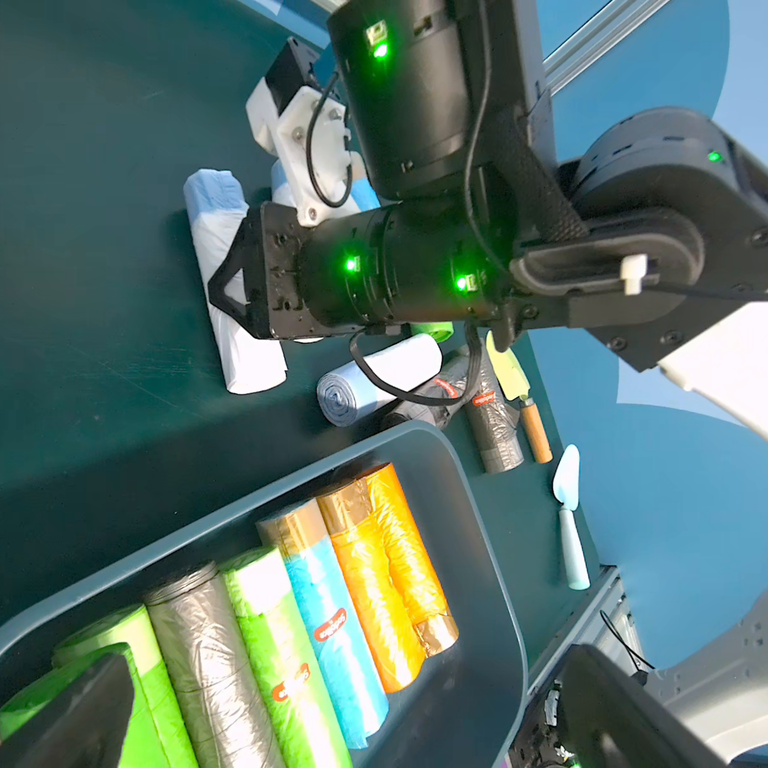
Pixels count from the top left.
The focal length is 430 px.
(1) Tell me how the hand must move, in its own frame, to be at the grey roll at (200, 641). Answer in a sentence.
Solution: Move the gripper 74 mm to the left, 111 mm down and 88 mm forward.
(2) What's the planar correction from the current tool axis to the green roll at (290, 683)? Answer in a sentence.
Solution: For a straight-on approach to the green roll at (290, 683), shift the end effector 31 mm to the left and 155 mm down.
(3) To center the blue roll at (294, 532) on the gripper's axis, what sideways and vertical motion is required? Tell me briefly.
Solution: Move 32 mm to the left and 101 mm down.
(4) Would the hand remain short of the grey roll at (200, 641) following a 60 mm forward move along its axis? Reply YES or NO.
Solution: YES
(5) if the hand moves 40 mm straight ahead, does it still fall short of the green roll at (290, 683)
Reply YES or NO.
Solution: YES
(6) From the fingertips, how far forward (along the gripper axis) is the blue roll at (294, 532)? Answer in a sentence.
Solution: The approach depth from the fingertips to the blue roll at (294, 532) is about 154 mm.
